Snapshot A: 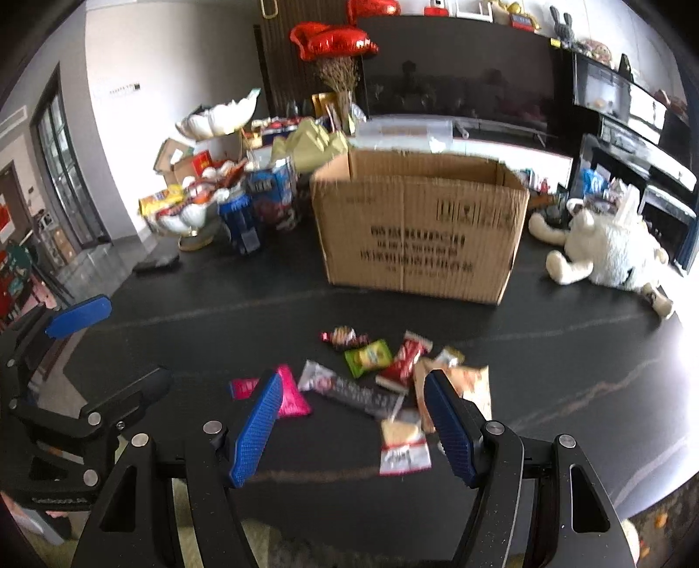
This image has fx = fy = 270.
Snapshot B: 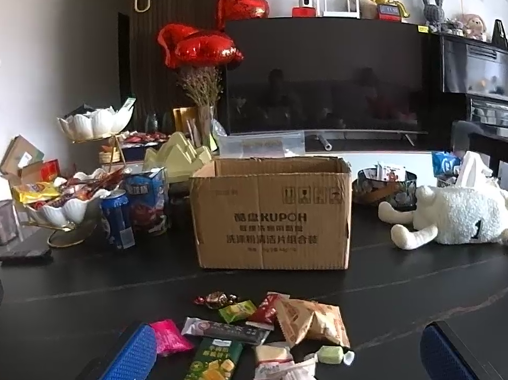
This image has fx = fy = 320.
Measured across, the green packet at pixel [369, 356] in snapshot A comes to 2.9 centimetres.
